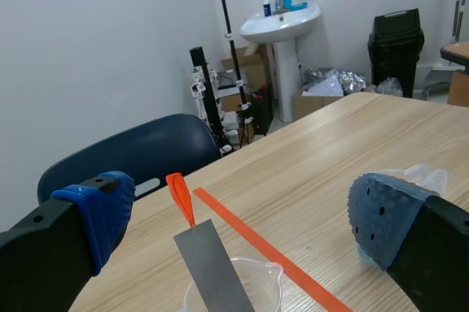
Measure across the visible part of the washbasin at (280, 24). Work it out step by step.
Actual size ≈ 52.4 cm
Opposite edges: (240, 33), (319, 16)
Apparent size = sqrt((319 - 240)^2 + (33 - 16)^2) = 81 px
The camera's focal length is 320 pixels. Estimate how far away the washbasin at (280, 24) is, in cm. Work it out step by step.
Distance = focal length * actual size / apparent size = 320 * 52.4 / 81 = 207.0 cm
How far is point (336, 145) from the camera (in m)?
0.644
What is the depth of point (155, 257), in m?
0.496
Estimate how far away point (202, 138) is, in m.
0.801
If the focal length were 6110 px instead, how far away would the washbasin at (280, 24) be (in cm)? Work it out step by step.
Distance = focal length * actual size / apparent size = 6110 * 52.4 / 81 = 3952.6 cm
